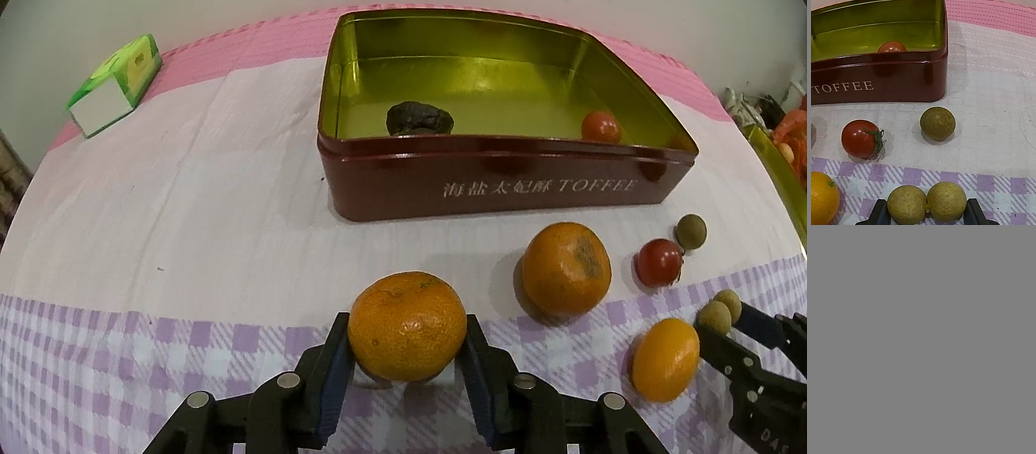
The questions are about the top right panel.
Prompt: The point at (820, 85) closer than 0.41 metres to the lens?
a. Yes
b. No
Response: a. Yes

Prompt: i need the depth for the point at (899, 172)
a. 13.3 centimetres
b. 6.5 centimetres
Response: a. 13.3 centimetres

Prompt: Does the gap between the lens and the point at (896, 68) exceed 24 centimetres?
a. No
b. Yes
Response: a. No

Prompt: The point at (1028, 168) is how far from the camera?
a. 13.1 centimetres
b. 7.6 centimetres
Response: a. 13.1 centimetres

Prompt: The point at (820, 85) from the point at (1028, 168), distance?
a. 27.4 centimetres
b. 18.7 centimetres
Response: b. 18.7 centimetres

